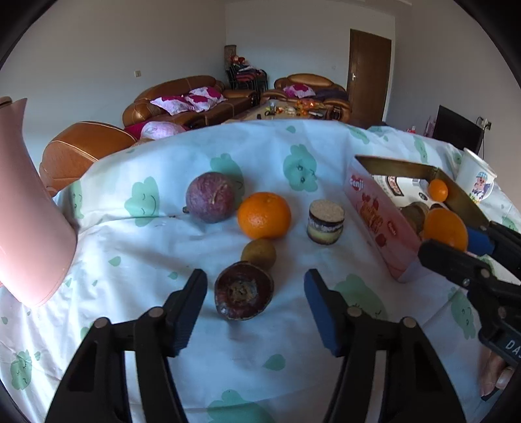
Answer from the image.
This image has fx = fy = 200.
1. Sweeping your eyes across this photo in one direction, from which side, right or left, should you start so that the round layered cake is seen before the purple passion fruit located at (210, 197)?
Right
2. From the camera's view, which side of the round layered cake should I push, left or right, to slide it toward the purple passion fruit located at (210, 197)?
Right
